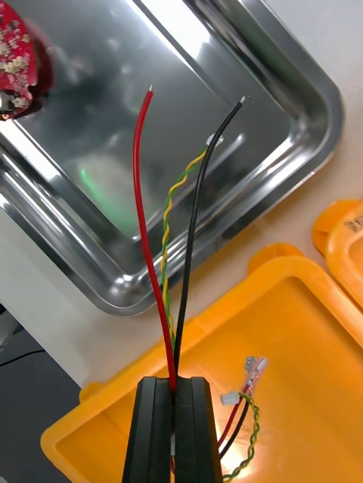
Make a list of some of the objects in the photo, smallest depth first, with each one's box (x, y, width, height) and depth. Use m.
- orange plastic tray: [313, 200, 50, 110], 0.185 m
- orange plastic tray: [42, 256, 321, 227], 0.271 m
- silver metal tray: [0, 0, 343, 315], 0.281 m

